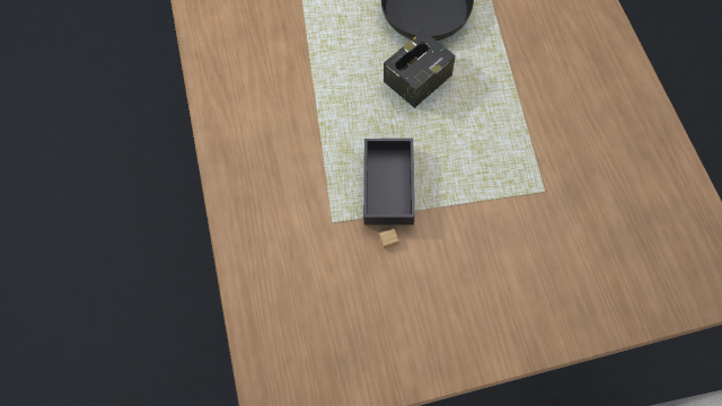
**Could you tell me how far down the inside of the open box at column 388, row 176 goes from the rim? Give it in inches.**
1.0 in

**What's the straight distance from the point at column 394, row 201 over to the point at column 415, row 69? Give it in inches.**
7.3 in

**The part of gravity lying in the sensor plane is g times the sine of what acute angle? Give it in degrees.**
22 deg

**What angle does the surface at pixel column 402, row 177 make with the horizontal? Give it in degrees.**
0 deg

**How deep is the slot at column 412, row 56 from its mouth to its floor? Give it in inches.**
1.1 in

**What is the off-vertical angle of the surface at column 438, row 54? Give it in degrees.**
90 deg

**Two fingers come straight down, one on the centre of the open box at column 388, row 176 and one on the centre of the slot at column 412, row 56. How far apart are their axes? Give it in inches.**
7.0 in

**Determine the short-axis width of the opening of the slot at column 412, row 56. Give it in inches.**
0.7 in

